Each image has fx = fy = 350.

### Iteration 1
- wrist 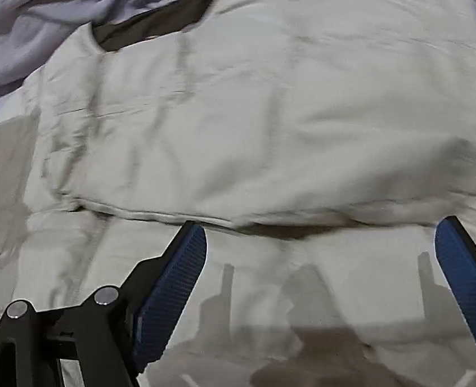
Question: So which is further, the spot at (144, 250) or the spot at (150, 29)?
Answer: the spot at (150, 29)

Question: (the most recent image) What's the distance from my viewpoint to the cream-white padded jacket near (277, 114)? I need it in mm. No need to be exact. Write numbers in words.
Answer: one hundred fifty-nine millimetres


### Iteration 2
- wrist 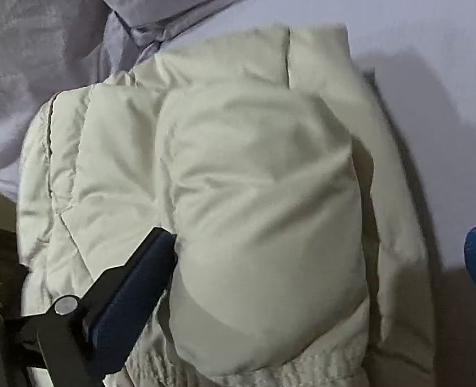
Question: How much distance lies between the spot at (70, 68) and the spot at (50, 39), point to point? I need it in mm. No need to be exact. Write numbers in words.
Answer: forty-eight millimetres

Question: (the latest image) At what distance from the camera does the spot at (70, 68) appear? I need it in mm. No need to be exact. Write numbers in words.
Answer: three hundred ninety-four millimetres

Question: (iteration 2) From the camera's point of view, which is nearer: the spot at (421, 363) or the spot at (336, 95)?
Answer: the spot at (421, 363)

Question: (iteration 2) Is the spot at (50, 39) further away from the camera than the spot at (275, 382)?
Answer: yes

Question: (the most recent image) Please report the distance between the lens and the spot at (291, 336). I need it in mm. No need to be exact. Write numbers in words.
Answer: eighty-four millimetres

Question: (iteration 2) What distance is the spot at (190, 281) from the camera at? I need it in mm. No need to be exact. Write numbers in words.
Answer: ninety-nine millimetres

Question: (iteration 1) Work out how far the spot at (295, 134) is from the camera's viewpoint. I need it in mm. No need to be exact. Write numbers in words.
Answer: one hundred fifty-one millimetres

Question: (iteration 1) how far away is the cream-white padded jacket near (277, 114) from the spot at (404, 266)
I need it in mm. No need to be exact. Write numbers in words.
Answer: ninety millimetres

